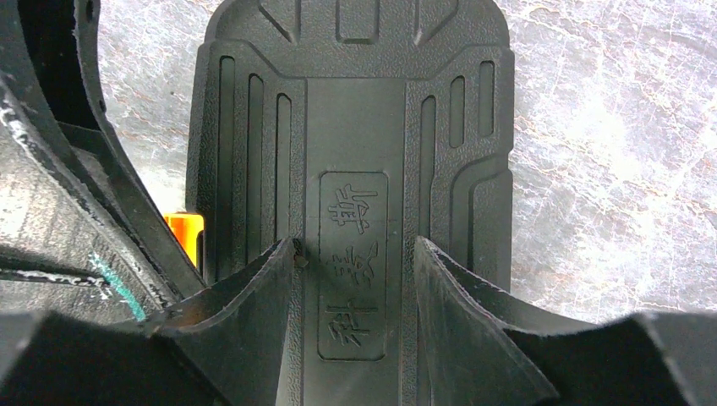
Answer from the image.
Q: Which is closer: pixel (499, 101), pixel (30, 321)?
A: Pixel (30, 321)
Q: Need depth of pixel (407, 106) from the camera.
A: 15.1 cm
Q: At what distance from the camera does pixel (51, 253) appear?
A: 8.8 cm
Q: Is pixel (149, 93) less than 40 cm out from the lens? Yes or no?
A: Yes
